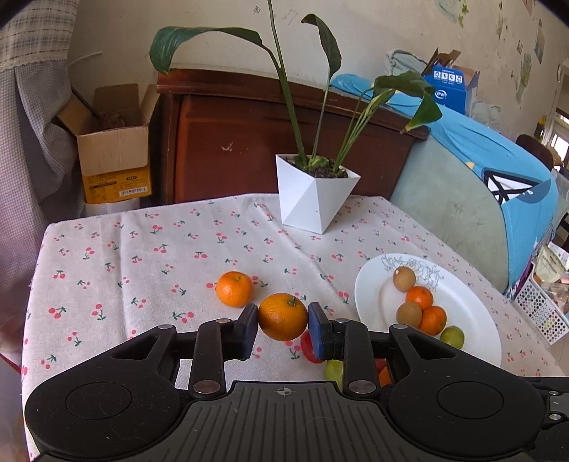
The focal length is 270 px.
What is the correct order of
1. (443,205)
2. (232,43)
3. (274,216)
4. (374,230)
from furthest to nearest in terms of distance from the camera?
(232,43) → (443,205) → (374,230) → (274,216)

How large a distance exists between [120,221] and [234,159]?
166mm

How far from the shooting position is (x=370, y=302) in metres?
0.252

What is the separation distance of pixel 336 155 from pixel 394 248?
0.175 metres

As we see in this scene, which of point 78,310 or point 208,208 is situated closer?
point 78,310

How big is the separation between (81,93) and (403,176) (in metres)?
0.797

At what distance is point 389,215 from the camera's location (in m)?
0.463

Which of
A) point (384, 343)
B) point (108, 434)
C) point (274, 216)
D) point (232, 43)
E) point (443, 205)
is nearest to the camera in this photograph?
point (108, 434)

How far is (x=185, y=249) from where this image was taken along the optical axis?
26.8 centimetres

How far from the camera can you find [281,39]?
0.570 meters

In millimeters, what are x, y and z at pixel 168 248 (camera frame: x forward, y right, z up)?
(262, -123, -3)

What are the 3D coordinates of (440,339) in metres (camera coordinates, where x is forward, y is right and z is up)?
(0.215, 0.150, -0.091)

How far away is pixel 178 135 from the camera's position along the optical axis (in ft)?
0.929

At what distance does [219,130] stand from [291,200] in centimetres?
12.7

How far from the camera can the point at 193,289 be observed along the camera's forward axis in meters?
0.228

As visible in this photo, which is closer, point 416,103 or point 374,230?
point 374,230

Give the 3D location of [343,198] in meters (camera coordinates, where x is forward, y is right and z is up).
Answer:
(0.342, 0.076, 0.062)

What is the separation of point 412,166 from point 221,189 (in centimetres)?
40.1

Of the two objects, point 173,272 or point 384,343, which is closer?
point 384,343

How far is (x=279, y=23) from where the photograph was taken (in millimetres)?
536

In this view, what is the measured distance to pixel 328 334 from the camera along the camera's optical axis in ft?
0.337

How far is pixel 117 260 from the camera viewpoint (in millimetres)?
225

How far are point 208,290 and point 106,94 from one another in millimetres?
596
